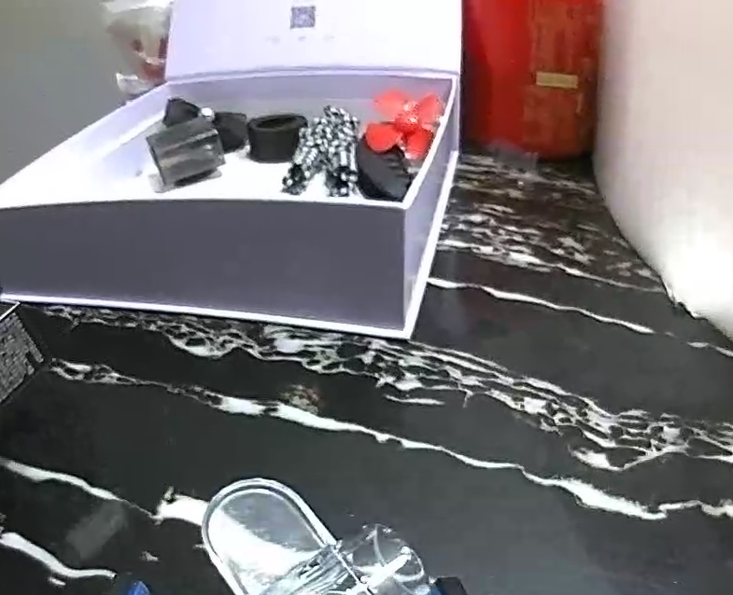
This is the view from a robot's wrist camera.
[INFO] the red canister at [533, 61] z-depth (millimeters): 359
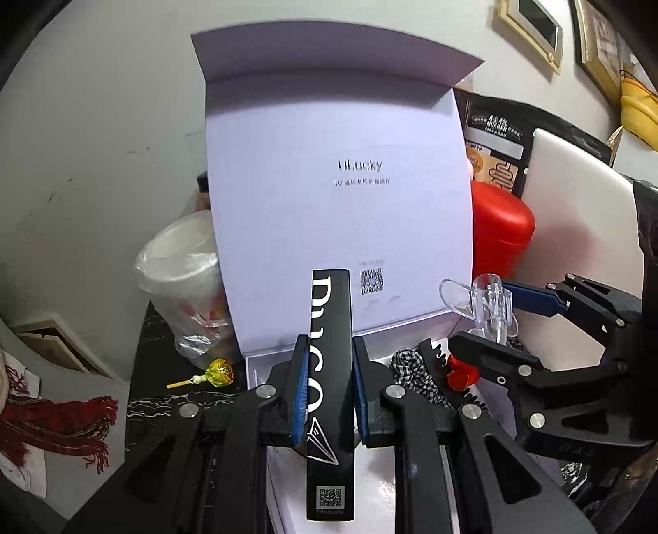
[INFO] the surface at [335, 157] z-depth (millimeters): 170
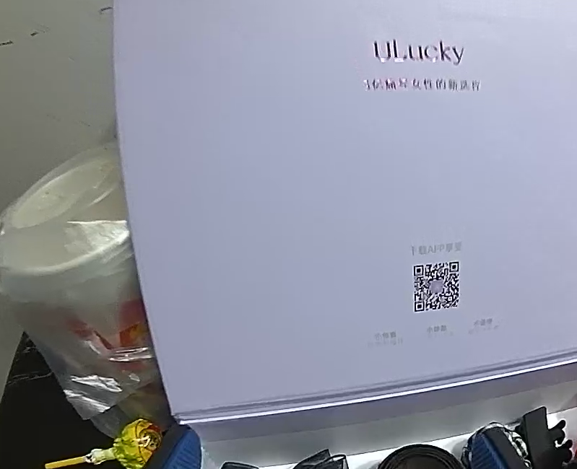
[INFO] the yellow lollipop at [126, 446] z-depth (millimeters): 198
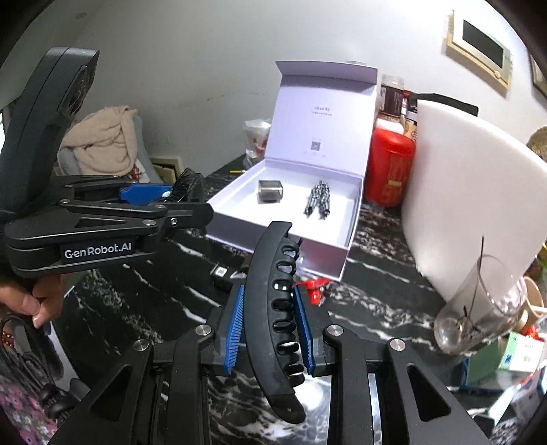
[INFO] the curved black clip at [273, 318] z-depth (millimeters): 105
